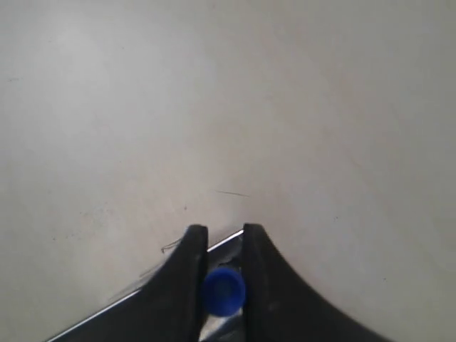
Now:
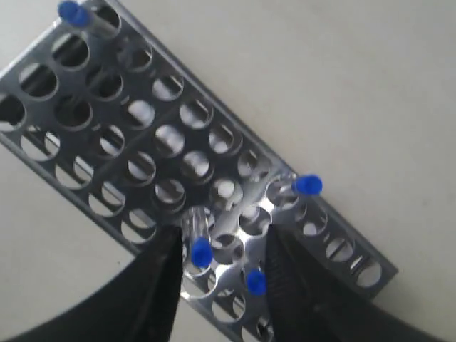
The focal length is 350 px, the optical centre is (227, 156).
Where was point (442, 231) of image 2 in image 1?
out of view
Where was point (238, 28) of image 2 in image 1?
[376, 273]
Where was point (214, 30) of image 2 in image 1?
[346, 266]
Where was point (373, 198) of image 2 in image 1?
out of view
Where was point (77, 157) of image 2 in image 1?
out of view
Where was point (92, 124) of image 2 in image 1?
out of view
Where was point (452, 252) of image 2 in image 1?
out of view
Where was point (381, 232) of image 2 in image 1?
out of view
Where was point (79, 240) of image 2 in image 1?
out of view
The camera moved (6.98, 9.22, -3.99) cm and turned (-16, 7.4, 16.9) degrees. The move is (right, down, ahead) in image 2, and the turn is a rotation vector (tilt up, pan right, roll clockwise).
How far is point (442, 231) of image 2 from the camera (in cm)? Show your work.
Match in image 1: out of view, so can't triangulate
Depth by eye ~ 33.9 cm
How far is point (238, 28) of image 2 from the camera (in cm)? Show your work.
Match in image 1: (376, 273)
Lens distortion: small
Corrected for the turn = (376, 273) rotated by (16, -7.4, -16.9) degrees = (333, 132)
Shift in y = 132 - 28 = 104 px
Pixels from centre = 132 - 156 = -24 px
Depth = (focal length * move down - pixels from centre * move ahead) / shift = (350 * 9.22 - (-24) * (-3.99)) / 104 = (3227 - 95.76) / 104 = 3131.24 / 104 = 30.1 cm
